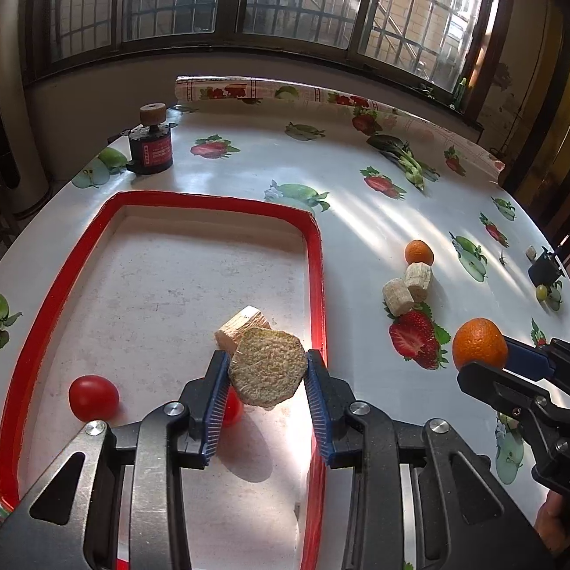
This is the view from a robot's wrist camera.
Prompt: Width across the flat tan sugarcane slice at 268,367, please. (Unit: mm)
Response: approximately 29mm

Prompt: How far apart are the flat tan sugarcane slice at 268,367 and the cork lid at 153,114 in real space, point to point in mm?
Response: approximately 317mm

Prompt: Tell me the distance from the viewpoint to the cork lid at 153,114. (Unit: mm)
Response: approximately 257mm

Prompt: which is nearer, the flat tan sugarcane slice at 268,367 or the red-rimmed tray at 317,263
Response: the flat tan sugarcane slice

